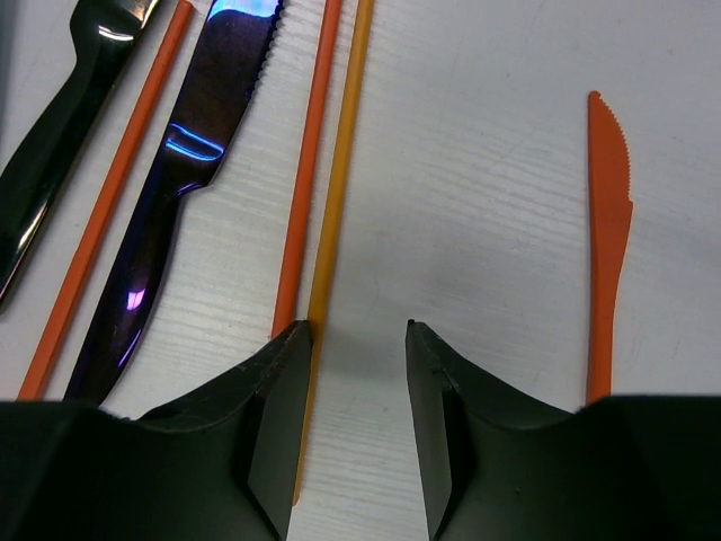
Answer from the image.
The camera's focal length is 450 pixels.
Q1. If the amber stick at (335, 214) rolls and bumps the orange knife at (608, 225), does the orange knife at (608, 225) get pushed right or left as the camera sees it?
A1. right

Q2. Sweeping a sheet leftward across the whole view, which ends up covered first: the amber stick at (335, 214) or the orange knife at (608, 225)?
A2. the orange knife

